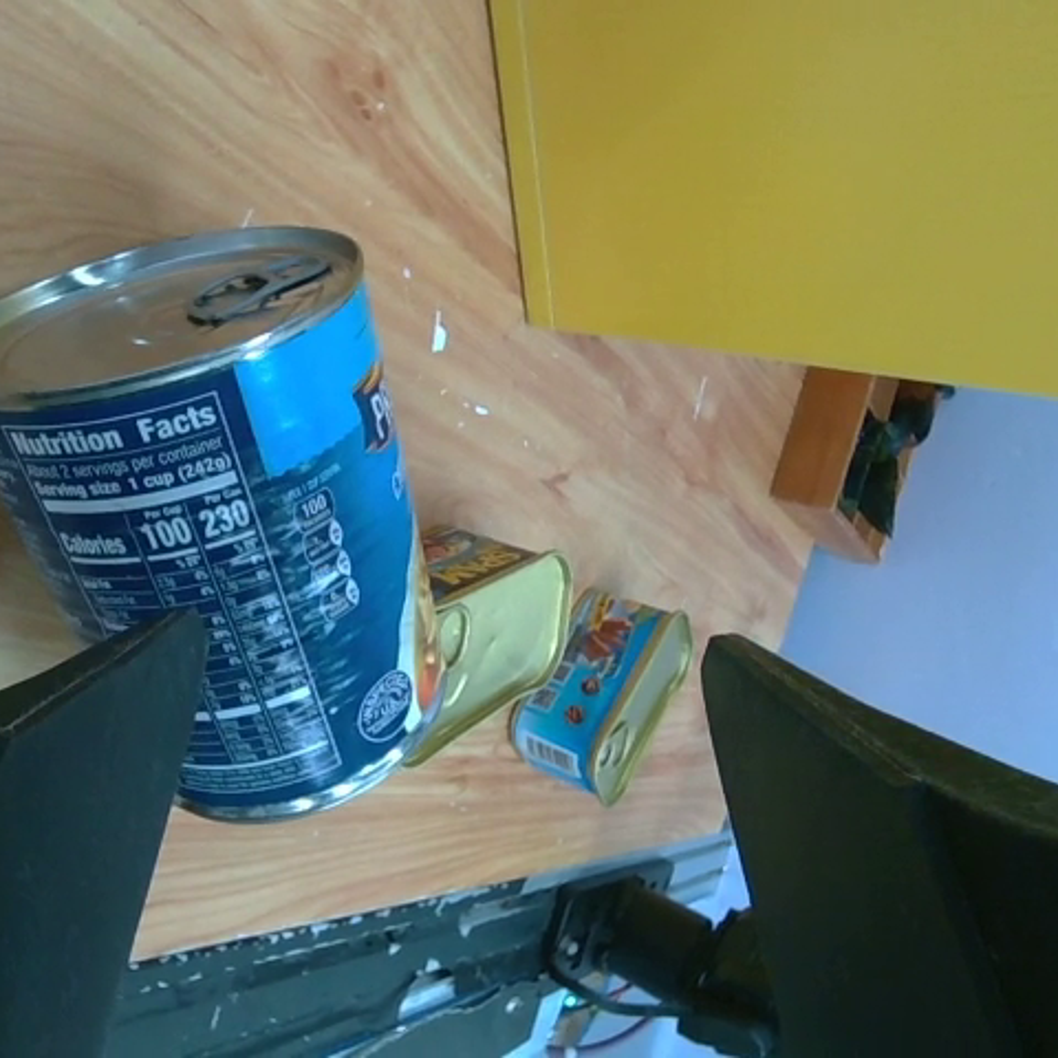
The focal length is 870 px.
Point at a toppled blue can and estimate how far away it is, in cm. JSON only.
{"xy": [223, 508], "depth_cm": 15.1}
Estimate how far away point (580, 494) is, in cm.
42.2
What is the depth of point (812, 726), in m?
0.102
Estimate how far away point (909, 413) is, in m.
0.721
